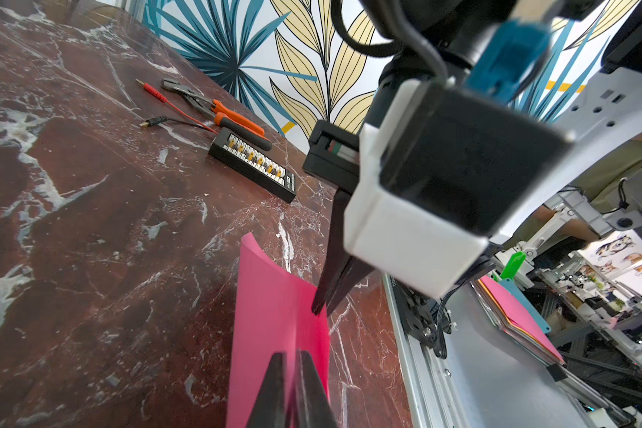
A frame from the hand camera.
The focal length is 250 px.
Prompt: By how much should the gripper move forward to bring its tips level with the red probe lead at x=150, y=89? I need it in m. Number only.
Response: 0.353

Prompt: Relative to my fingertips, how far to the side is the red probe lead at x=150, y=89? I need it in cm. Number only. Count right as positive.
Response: -20.8

